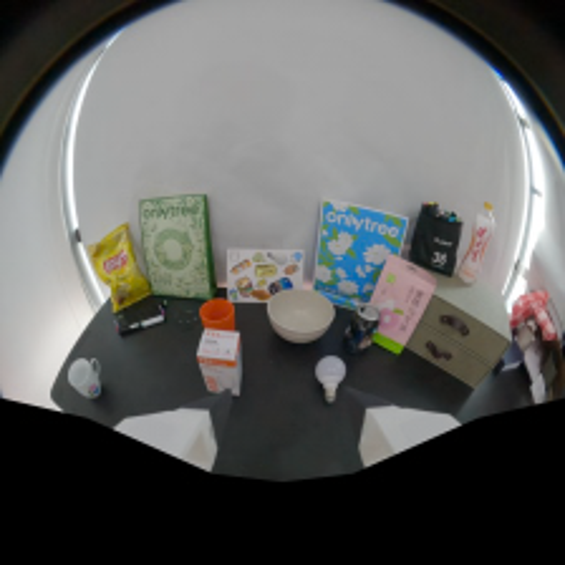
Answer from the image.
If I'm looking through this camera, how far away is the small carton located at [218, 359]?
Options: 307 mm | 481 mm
307 mm
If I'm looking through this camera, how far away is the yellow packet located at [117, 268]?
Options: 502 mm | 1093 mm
502 mm
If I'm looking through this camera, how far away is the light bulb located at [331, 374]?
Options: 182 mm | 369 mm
369 mm
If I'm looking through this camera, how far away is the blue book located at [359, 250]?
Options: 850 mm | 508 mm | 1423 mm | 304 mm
508 mm
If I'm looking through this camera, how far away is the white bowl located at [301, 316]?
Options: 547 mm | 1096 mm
547 mm
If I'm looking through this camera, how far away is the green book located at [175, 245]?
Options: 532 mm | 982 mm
532 mm
